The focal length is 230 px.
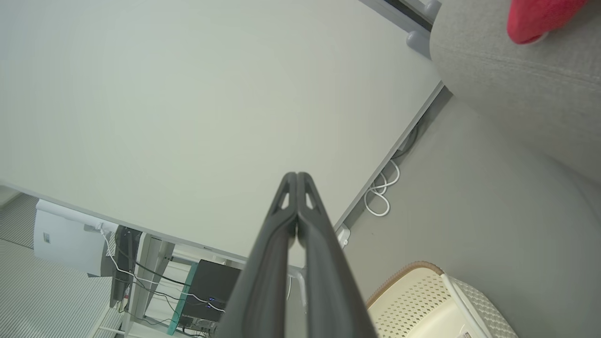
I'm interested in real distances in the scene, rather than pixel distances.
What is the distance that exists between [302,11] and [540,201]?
0.636m

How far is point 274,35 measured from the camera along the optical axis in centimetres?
56.6

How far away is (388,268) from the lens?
682 millimetres

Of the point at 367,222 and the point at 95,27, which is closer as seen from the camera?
the point at 95,27

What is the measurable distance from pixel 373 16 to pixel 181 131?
60.7cm

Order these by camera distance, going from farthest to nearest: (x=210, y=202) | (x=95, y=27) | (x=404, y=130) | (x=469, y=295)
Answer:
(x=210, y=202) → (x=404, y=130) → (x=95, y=27) → (x=469, y=295)

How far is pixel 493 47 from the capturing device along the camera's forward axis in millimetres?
223

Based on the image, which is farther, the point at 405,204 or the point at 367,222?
the point at 367,222

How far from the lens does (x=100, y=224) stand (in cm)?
87.5

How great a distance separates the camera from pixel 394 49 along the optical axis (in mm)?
599

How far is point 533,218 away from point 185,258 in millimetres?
2196

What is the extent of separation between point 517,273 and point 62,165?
3.973 ft

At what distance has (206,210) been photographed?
0.823 meters

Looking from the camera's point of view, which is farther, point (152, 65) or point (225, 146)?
point (225, 146)

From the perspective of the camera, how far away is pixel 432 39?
34.8 cm

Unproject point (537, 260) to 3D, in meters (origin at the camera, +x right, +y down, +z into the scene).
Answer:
(0.418, 0.162, 0.375)

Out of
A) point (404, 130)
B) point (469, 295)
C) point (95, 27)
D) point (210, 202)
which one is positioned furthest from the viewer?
point (210, 202)

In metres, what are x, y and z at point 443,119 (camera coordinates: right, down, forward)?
(0.443, -0.147, 0.689)

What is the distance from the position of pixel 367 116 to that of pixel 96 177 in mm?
889

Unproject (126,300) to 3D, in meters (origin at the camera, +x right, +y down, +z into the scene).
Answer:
(-0.986, 0.760, 1.270)

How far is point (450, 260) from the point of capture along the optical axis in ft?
1.705

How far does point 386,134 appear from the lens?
72.2 centimetres

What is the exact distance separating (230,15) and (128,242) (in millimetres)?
1016
